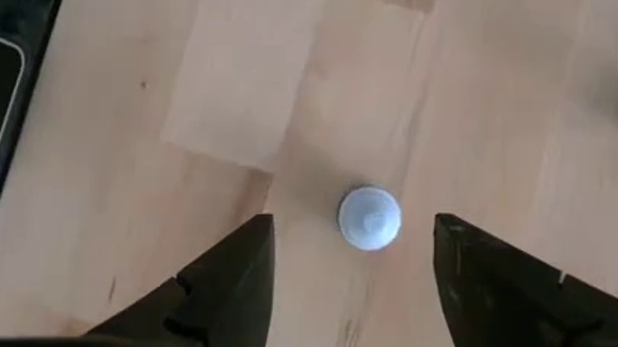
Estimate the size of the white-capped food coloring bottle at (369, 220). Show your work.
Physical span ≈ 1.8 cm
Endpoints: (369, 184), (369, 249)
Apparent span = 249 - 184 = 65 px
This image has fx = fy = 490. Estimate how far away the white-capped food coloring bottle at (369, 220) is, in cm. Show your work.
Depth = focal length · physical span / apparent span = 490 · 1.8 / 65 = 13.6 cm
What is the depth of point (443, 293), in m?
0.097
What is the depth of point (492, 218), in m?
0.169
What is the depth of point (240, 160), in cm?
17.5
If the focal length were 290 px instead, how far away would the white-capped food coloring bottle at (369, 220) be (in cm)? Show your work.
Depth = focal length · physical span / apparent span = 290 · 1.8 / 65 = 8.0 cm
